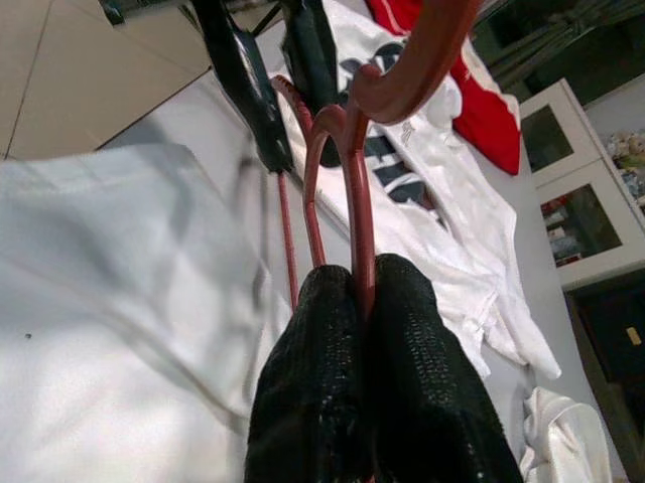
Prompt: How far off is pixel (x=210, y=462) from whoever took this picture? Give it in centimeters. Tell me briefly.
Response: 16.1 centimetres.

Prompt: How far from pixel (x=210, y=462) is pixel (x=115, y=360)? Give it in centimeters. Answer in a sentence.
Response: That's roughly 5.6 centimetres.

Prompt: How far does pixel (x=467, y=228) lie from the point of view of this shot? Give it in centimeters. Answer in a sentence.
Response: The depth is 49.4 centimetres.

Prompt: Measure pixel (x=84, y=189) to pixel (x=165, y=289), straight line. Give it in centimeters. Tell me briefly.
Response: ~5.3 centimetres

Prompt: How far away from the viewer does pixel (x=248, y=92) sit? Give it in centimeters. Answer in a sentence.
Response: The depth is 13.9 centimetres.

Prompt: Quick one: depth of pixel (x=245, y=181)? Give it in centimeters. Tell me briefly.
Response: 25.3 centimetres, roughly.

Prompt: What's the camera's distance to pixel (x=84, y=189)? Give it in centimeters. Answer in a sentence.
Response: Its depth is about 15.8 centimetres.

